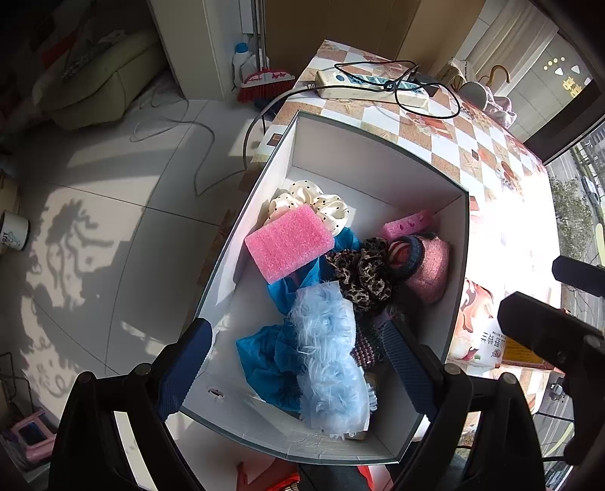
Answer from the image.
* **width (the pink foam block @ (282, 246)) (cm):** 5
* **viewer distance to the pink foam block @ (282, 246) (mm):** 200
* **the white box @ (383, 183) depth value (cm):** 25
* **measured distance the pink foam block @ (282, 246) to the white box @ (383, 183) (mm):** 150
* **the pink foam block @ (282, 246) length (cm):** 7
